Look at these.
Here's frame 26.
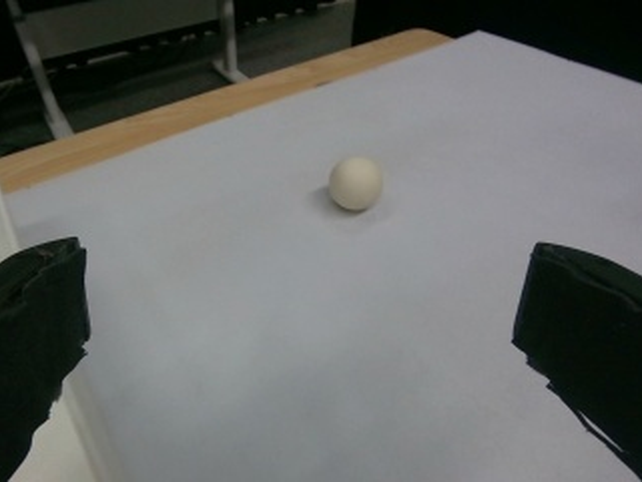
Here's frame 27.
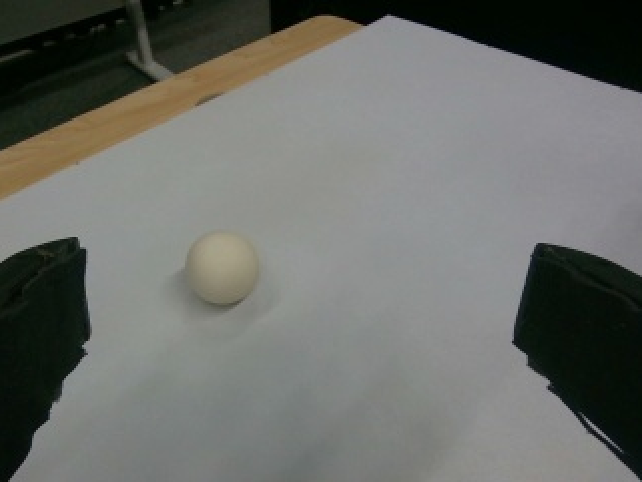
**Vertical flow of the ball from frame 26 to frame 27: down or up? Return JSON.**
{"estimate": "down"}

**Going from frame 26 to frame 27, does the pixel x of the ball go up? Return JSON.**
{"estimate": "no"}

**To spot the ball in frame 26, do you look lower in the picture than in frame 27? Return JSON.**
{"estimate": "no"}

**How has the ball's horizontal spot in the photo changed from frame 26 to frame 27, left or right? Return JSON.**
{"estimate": "left"}

